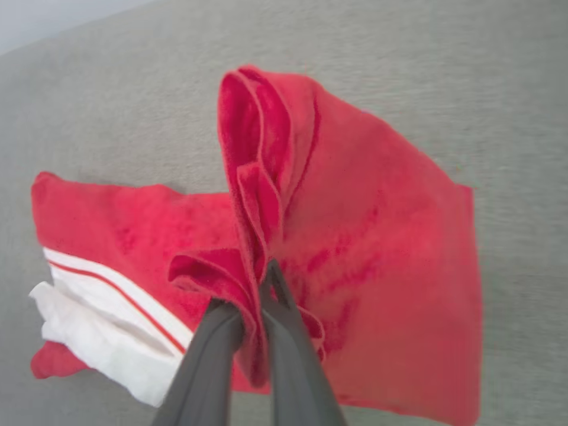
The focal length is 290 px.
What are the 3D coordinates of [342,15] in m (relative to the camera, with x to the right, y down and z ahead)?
(0.046, -0.155, 0.231)

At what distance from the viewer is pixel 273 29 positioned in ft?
0.790

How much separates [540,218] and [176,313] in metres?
0.209

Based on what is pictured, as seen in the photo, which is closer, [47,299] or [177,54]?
[47,299]

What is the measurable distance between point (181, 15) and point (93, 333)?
298 millimetres

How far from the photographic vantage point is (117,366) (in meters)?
0.169

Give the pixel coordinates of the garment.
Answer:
(378, 236)

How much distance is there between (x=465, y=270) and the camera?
157 millimetres

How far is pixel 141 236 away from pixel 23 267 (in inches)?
6.21

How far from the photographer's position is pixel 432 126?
190 millimetres

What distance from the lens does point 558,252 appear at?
0.162m

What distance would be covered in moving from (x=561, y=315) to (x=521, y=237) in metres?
0.041

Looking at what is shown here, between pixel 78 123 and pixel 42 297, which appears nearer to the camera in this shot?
pixel 42 297

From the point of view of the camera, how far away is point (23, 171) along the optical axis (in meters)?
0.261

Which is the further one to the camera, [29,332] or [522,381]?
[29,332]

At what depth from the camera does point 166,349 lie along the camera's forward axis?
16.6 cm

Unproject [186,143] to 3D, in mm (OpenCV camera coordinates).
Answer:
(-77, -55, 222)

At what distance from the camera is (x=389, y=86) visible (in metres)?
0.203
